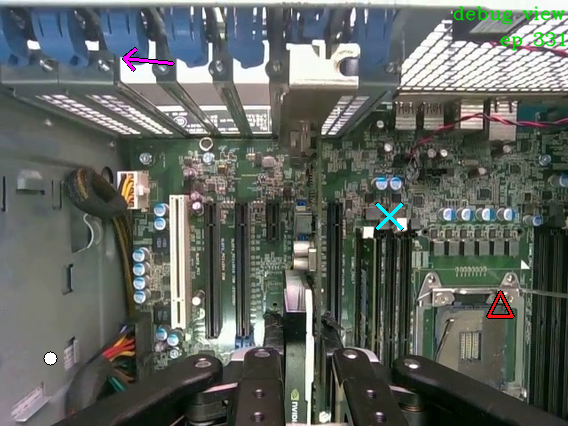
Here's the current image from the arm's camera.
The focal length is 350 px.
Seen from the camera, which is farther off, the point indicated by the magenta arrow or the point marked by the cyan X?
The point marked by the cyan X.
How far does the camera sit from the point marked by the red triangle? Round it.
24 centimeters.
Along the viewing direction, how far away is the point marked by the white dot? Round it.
16 centimeters.
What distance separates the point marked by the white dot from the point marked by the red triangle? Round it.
27 centimeters.
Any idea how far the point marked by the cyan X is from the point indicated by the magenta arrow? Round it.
18 centimeters.
